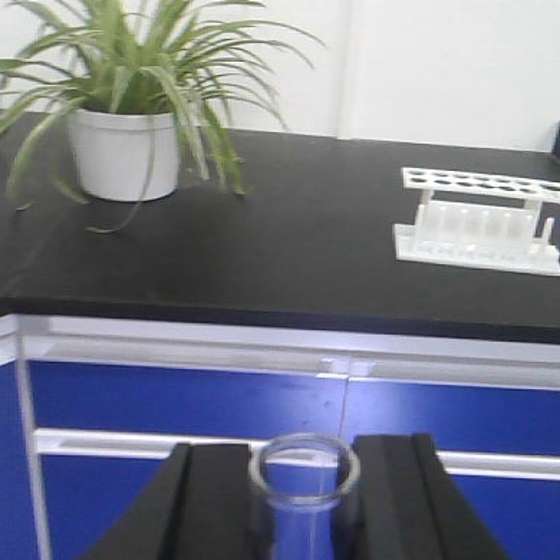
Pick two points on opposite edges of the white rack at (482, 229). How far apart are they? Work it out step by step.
True size ≈ 12.3 cm
Endpoints: (479, 266), (488, 176)
Size in the image = √((488 − 479)² + (266 − 176)²) = 90 px
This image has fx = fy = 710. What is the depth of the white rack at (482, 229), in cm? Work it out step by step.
Depth = focal length × true size / size in the image = 710 × 12.3 / 90 = 97.0 cm
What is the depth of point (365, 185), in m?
1.18
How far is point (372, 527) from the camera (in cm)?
8.9
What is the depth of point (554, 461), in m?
0.95
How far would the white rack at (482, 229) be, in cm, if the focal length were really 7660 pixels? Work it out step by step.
Depth = focal length × true size / size in the image = 7660 × 12.3 / 90 = 1046.9 cm
